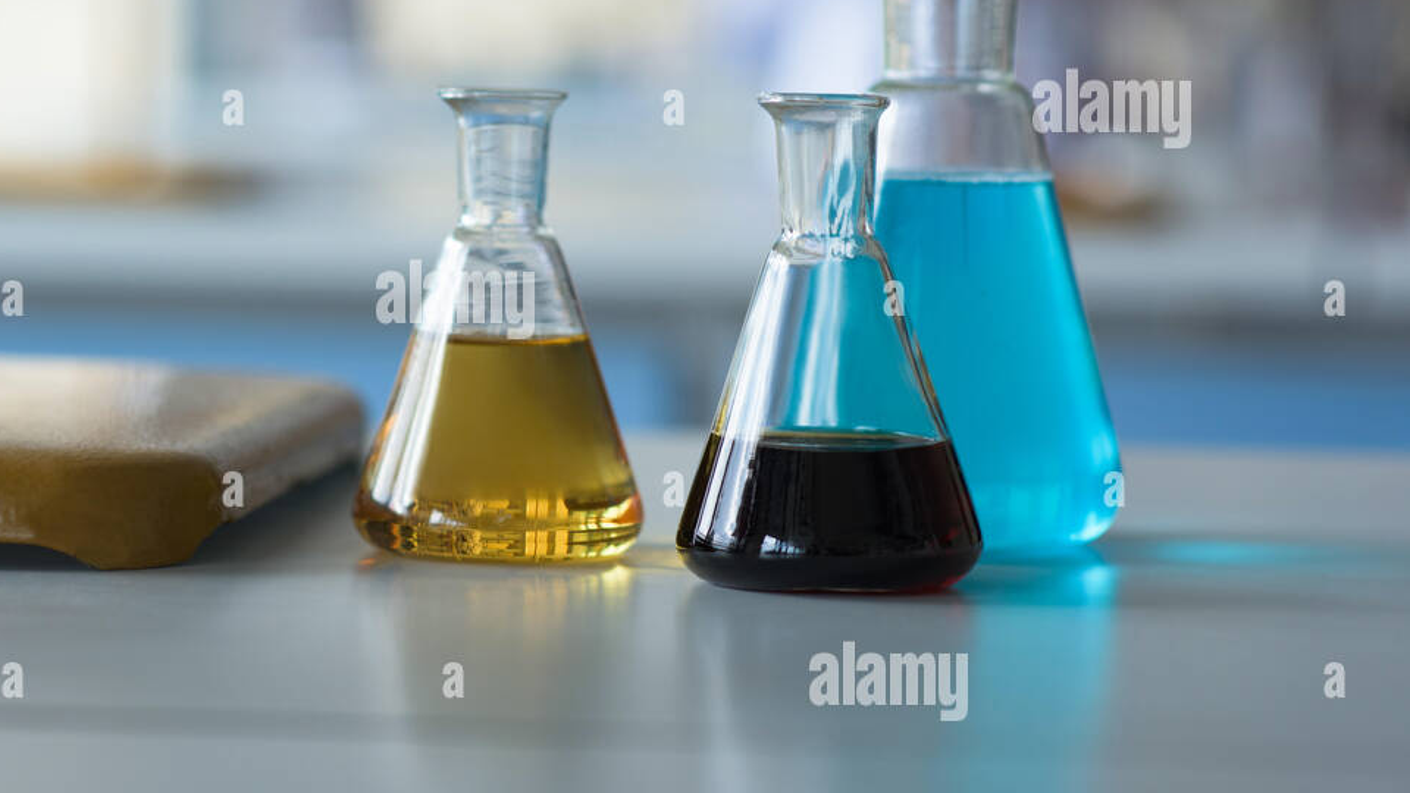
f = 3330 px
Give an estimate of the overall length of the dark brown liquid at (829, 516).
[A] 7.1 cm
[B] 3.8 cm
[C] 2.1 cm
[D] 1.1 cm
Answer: A
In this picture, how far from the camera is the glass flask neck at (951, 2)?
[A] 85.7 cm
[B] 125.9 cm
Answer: A
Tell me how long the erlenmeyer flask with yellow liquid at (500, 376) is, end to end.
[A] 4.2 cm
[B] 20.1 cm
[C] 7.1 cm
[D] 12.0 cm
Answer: D
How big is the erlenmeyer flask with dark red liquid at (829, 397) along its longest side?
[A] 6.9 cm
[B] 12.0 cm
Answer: B
